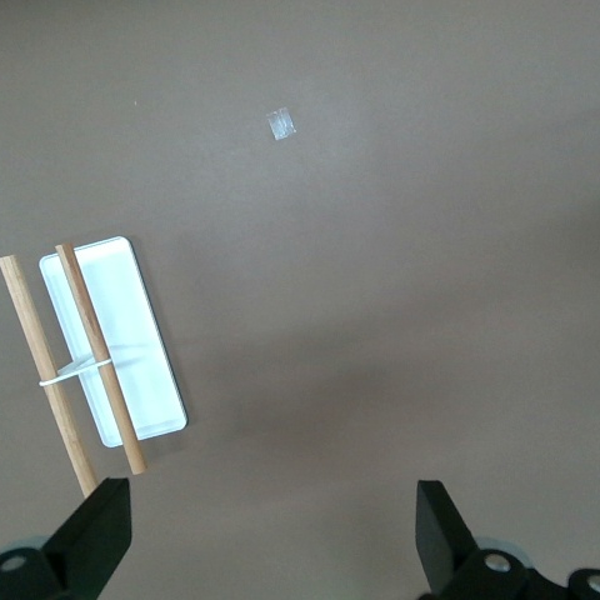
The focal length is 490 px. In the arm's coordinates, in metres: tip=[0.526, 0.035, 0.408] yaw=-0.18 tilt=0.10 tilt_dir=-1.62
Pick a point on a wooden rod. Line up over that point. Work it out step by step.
Wooden rod: pixel (9, 263)
Where the gripper would land: (293, 292)
Offset right in the picture ≈ -0.250 m
Offset up in the picture ≈ 0.053 m
Picture right, in the arm's axes = (cos(yaw), sin(yaw)) = (cos(-0.18), sin(-0.18)) = (0.984, -0.179)
Picture up, in the arm's axes = (-sin(yaw), cos(yaw)) = (0.179, 0.984)
Move = offset right · picture right + offset up · picture up = -0.250 · (0.984, -0.179) + 0.053 · (0.179, 0.984) = (-0.237, 0.097) m
Target = tip + move = (0.526, 0.035) + (-0.237, 0.097) = (0.289, 0.132) m
Distance to move = √((-0.237)² + 0.097²) = 0.256 m
Lined up before moving (within 0.02 m)? 0.256 ≥ 0.02, so no
